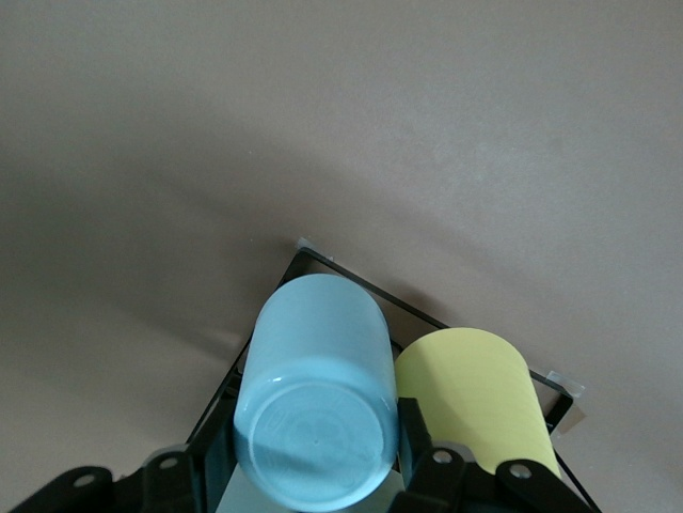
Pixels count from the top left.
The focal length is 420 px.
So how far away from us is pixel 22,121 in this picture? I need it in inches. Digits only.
10.6
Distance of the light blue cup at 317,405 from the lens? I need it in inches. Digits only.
5.3
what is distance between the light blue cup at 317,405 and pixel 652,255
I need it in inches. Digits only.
10.9
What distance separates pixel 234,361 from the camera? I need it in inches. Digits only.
12.1
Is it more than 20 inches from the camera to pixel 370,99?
No
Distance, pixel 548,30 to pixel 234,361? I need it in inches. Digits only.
12.1
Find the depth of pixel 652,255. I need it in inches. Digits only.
11.3
